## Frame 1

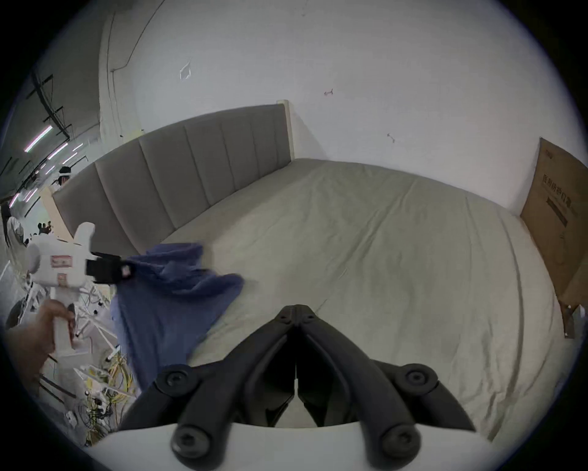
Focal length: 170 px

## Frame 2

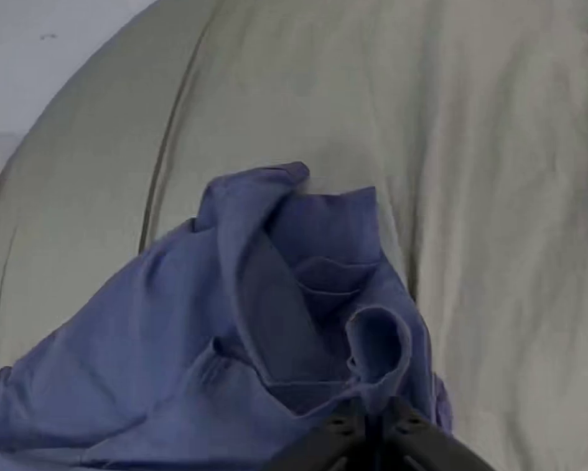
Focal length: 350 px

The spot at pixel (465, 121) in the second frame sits 20cm from the camera.
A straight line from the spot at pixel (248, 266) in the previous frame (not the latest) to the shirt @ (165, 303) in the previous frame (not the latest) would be 21cm long.
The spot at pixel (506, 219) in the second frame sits 16cm from the camera.
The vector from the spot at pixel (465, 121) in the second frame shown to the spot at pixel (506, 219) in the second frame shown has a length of 8cm.
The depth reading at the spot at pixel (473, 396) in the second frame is 14cm.
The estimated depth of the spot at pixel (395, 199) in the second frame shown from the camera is 20cm.
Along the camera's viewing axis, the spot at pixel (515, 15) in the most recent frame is 22cm out.
